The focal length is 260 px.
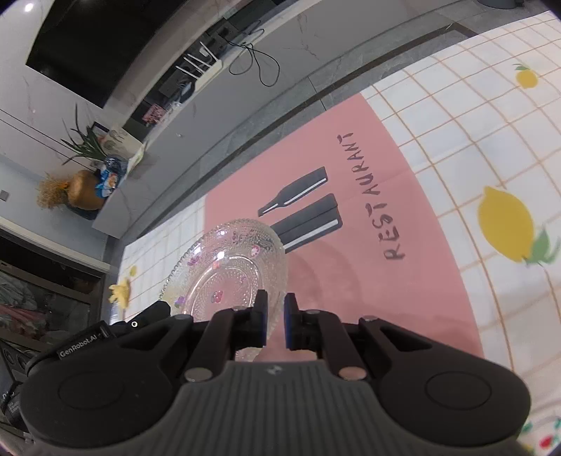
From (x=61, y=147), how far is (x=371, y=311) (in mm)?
2129

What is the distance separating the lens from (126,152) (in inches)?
58.54

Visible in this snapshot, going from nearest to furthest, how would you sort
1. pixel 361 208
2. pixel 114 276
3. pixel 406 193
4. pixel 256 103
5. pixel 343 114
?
pixel 406 193
pixel 361 208
pixel 343 114
pixel 256 103
pixel 114 276

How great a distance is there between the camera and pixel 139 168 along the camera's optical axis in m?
1.434

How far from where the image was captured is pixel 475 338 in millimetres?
133

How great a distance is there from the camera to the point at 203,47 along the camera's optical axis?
3.463ft

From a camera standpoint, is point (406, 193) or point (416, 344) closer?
point (416, 344)

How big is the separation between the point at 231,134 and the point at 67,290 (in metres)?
1.898

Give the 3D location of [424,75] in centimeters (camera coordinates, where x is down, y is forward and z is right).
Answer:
(-18.8, 22.9, 17.4)

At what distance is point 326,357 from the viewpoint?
64 millimetres

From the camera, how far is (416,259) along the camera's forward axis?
0.184m

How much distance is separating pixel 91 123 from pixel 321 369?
190.1 centimetres

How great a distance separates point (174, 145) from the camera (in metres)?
1.340

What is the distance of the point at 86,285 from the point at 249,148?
2.129 meters

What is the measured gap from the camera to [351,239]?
227mm

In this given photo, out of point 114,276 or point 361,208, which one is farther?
point 114,276

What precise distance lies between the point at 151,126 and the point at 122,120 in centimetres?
20.7

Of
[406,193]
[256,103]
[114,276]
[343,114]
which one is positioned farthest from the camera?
[114,276]

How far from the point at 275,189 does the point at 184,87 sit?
1.266 meters

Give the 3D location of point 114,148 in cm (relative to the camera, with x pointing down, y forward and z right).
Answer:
(-58.8, 145.7, -108.8)

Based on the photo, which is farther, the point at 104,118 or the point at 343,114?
the point at 104,118

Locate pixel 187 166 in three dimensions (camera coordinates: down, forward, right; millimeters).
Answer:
(-423, 1485, -535)

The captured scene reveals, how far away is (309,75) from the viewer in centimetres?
107.7
